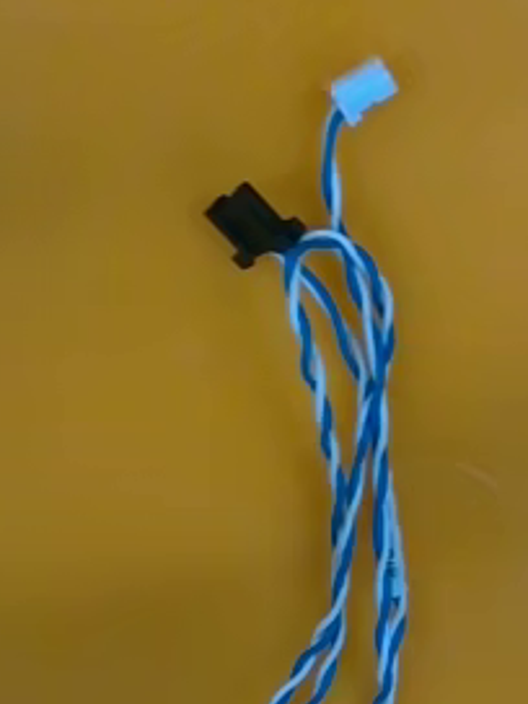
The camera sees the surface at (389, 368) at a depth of fifteen centimetres.
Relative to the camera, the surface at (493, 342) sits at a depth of fifteen centimetres.
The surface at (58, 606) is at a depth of seventeen centimetres.
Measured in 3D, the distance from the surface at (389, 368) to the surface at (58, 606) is seven centimetres.
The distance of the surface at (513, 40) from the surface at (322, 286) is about four centimetres.
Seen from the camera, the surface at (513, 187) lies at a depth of fourteen centimetres.
